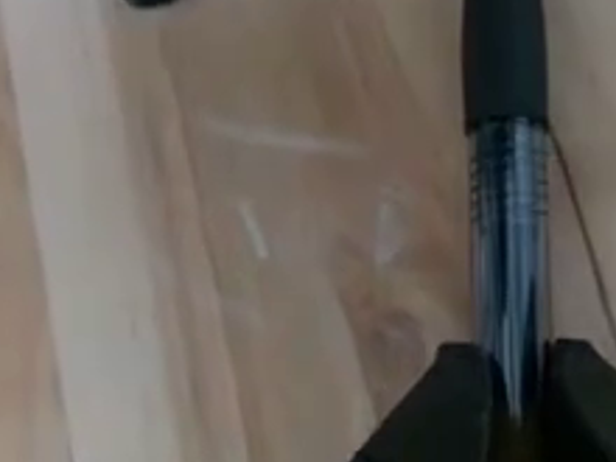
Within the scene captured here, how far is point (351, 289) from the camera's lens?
0.348 ft

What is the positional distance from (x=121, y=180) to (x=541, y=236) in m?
0.055

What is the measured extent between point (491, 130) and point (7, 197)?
6.5 centimetres

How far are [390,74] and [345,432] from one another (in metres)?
0.043

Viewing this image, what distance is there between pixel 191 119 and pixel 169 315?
2.5 centimetres

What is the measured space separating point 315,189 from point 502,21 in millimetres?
30

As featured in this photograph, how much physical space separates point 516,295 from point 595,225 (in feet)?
0.038

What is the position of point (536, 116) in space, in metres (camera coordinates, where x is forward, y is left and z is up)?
(0.101, -0.026, 0.013)

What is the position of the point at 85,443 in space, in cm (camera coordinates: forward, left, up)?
(11.2, 2.6, -2.5)

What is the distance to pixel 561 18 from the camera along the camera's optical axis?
10.4cm

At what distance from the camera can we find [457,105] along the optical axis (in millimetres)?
107

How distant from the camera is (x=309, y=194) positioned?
4.38 inches

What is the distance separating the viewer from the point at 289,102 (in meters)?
0.115

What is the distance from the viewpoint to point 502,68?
0.102 metres

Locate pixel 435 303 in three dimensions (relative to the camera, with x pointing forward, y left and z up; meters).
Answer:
(0.102, -0.015, -0.008)

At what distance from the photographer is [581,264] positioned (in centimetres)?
9.6

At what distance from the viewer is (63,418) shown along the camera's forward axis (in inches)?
4.49

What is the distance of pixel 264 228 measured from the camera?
112 millimetres
